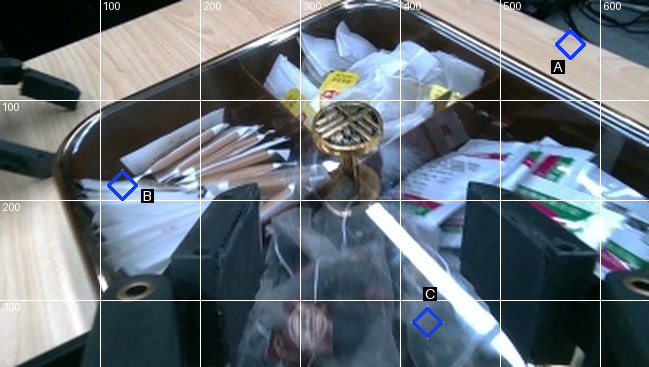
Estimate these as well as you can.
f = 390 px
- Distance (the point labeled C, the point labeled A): 12 inches
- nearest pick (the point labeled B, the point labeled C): the point labeled C
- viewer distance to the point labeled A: 13 inches
